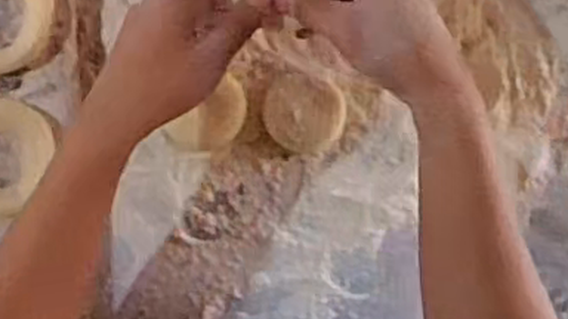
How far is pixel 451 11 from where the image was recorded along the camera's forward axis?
0.65 m

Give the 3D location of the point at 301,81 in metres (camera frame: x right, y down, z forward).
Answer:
(0.013, -0.059, 0.630)

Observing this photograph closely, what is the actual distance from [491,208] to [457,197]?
0.02 m

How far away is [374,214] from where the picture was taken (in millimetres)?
640

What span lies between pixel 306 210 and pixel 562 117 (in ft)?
0.73

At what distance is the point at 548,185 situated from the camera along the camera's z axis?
0.66 meters

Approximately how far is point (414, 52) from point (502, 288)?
154mm

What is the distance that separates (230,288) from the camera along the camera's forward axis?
616mm

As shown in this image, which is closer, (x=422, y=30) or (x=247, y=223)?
(x=422, y=30)

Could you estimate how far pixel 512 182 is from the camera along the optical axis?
65.7 cm

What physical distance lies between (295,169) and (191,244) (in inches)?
3.85

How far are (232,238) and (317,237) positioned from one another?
0.07m

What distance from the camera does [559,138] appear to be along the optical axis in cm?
66.7

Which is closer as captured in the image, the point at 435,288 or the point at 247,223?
the point at 435,288

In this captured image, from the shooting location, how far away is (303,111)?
629 millimetres

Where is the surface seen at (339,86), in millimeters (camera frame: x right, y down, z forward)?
(43, -56, 634)

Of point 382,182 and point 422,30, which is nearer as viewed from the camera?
point 422,30

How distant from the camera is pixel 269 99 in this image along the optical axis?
0.63m

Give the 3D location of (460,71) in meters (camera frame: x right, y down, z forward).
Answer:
(0.106, -0.053, 0.493)

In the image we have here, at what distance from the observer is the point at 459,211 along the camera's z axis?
19.99 inches

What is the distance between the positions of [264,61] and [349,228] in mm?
144
